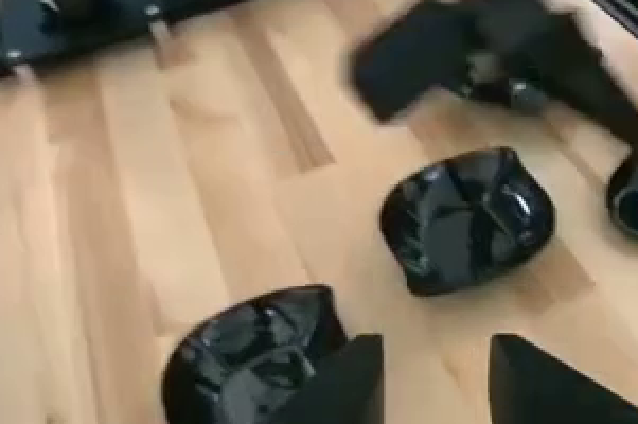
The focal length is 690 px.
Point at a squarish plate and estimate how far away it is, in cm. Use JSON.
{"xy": [251, 355], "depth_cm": 31.8}
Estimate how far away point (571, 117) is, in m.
0.44
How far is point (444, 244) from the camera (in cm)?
35.6
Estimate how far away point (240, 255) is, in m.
0.40
